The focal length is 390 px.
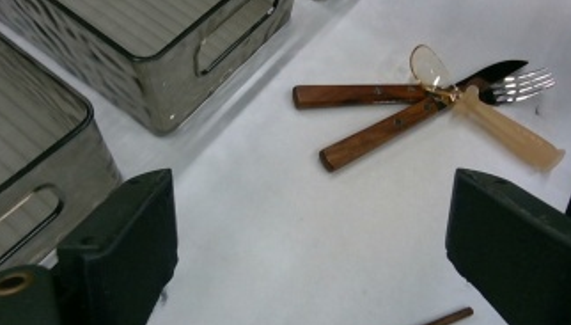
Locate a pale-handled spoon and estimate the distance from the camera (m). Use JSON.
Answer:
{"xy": [511, 134], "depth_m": 0.277}

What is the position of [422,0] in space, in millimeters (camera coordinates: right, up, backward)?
(123, 144, -344)

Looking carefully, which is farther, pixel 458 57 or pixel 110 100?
pixel 458 57

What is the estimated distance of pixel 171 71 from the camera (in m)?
0.202

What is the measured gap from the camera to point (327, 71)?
0.293m

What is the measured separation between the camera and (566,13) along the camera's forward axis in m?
0.365

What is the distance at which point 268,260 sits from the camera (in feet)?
0.742

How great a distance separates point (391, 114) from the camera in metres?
0.284

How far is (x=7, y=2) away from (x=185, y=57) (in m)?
0.125

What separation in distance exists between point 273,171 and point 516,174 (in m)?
0.176

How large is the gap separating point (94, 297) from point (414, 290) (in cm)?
20.7

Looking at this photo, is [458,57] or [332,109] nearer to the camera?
[332,109]

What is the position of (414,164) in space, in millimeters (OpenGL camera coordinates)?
(89, -1, -268)

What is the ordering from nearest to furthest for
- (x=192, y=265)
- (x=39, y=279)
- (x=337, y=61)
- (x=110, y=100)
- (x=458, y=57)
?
(x=39, y=279) → (x=192, y=265) → (x=110, y=100) → (x=337, y=61) → (x=458, y=57)

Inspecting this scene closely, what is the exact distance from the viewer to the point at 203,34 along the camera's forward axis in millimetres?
205

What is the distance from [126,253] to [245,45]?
0.707 feet

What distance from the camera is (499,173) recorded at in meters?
0.276

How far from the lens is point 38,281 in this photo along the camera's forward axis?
0.061 metres
